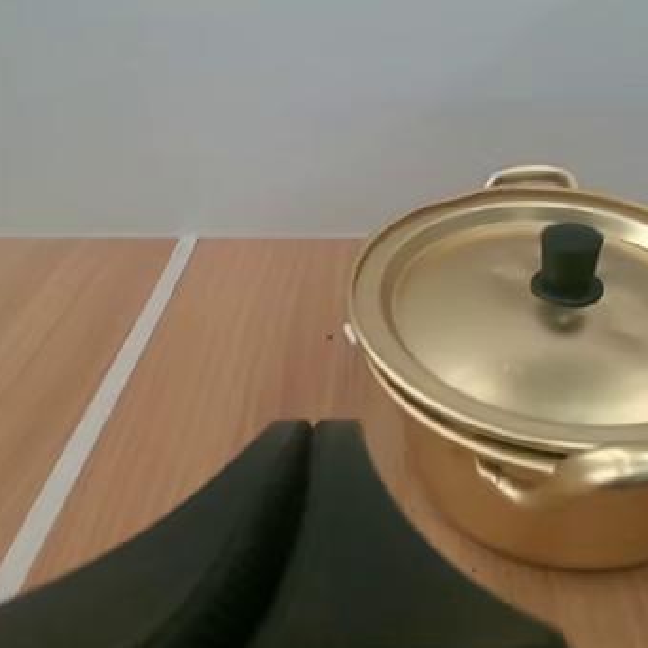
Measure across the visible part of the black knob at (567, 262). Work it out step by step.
Physical size ≈ 3.1 cm
Opposite edges: (567, 224), (567, 306)
Size in pixels = 306 - 224 = 82 px
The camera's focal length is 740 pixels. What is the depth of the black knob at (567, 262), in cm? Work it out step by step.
Distance = focal length · physical size / size in pixels = 740 · 3.1 / 82 = 28.0 cm
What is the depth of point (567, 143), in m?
0.467
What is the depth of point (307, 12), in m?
0.428
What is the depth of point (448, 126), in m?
0.462
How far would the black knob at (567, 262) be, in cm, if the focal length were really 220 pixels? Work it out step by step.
Distance = focal length · physical size / size in pixels = 220 · 3.1 / 82 = 8.3 cm
